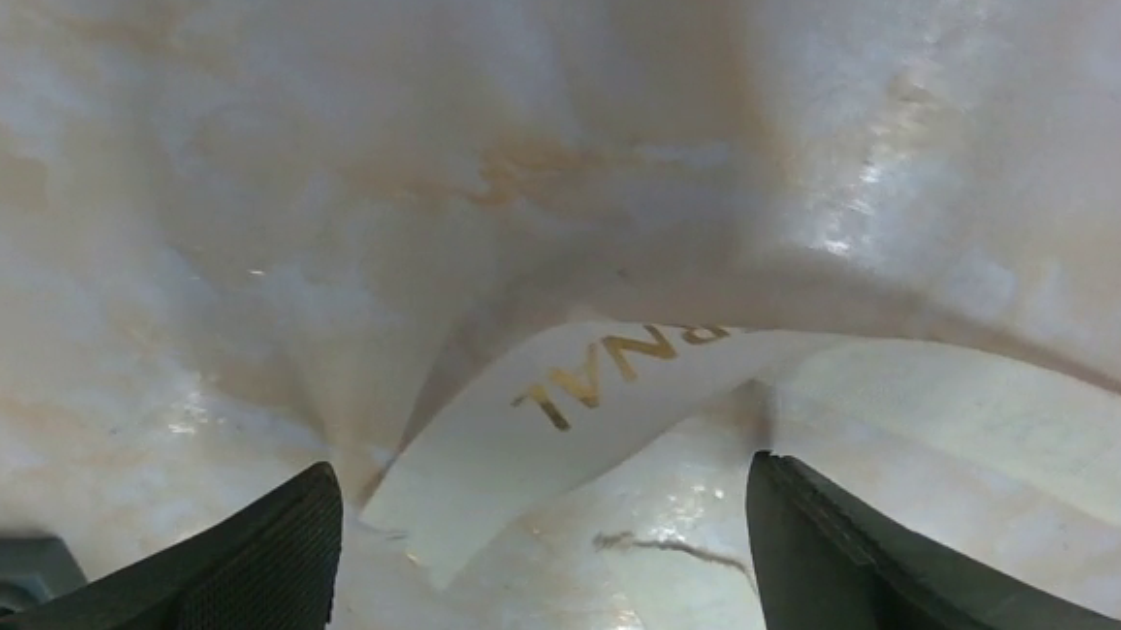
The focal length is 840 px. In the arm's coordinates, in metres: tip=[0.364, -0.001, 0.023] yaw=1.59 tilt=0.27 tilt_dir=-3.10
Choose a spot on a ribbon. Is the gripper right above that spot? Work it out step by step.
Ribbon: at (573, 413)
Spot straight below the gripper: (555, 453)
Gap right in the image: about 0.003 m
Gap up in the image: about 0.010 m
Image right, in the arm's axes = (cos(yaw), sin(yaw)) = (cos(1.59), sin(1.59)) = (-0.019, 1.000)
Image up, in the arm's axes = (-sin(yaw), cos(yaw)) = (-1.000, -0.019)
Move = gap right * image right + gap up * image up = 0.003 * (-0.019, 1.000) + 0.010 * (-1.000, -0.019) = (-0.010, 0.003) m
New position = tip + move = (0.364, -0.001) + (-0.010, 0.003) = (0.354, 0.002) m
Length of the move = sqrt((-0.010)^2 + 0.003^2) = 0.010 m
Lined up (within 0.02 m)? 0.010 < 0.02, so yes
